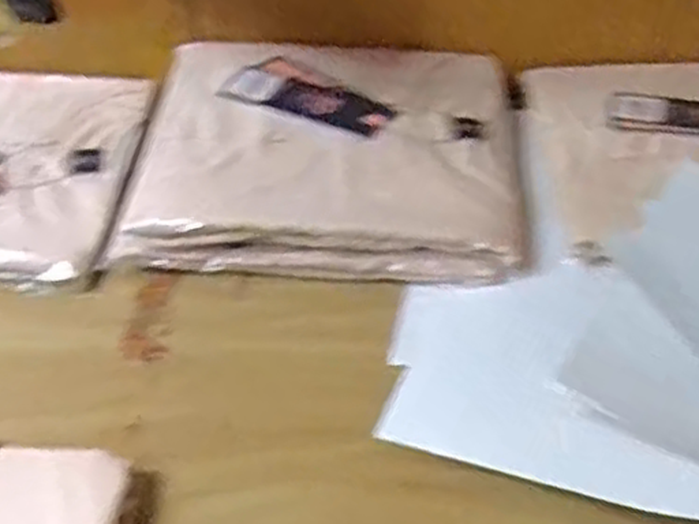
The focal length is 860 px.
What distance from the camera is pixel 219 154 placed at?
592 mm

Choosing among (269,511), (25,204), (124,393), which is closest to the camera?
(269,511)

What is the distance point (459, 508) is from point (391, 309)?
144 mm

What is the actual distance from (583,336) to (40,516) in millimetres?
312

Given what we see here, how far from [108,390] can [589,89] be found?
41.1 cm

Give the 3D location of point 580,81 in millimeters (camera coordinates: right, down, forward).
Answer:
(180, -141, 674)

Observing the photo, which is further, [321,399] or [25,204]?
[25,204]

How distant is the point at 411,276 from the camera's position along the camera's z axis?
1.864 ft

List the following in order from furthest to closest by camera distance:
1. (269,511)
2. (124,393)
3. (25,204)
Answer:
(25,204) > (124,393) > (269,511)

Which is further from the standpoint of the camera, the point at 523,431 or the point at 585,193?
the point at 585,193

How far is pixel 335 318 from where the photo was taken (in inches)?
22.11

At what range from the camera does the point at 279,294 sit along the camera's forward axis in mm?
576

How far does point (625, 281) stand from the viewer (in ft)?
1.706

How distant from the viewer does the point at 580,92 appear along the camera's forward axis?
0.656m

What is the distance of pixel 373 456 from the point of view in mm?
494

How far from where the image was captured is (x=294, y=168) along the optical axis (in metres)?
0.583

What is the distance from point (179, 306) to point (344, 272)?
0.111m

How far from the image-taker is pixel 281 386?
527 mm

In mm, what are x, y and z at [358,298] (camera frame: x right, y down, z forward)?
(6, 24, 572)

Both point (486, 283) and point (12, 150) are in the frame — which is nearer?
point (486, 283)

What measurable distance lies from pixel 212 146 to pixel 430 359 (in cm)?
21.2

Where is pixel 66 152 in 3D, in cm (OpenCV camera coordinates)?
(-21.1, -8.2, 64.1)

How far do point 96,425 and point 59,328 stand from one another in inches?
3.22
